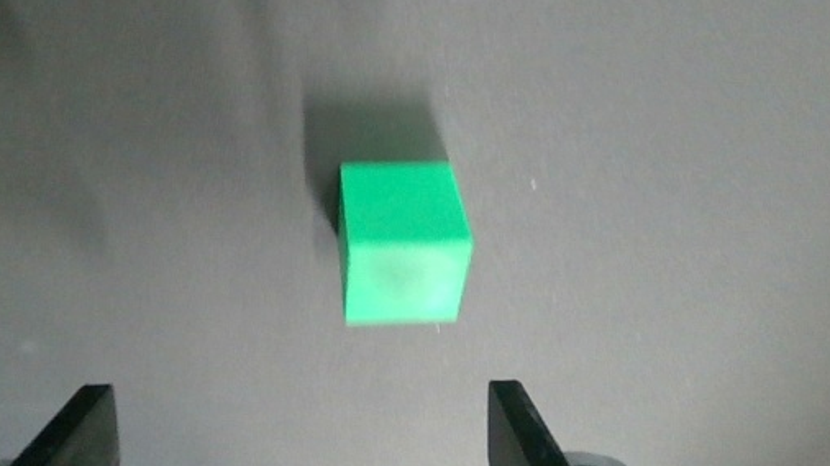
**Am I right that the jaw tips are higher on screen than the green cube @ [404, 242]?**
no

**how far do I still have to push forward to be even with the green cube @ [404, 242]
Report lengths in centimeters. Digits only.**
1.3

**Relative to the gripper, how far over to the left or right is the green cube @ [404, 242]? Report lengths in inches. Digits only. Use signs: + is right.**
1.0

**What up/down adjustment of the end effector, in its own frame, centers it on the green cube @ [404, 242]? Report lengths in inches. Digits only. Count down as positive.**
-1.8

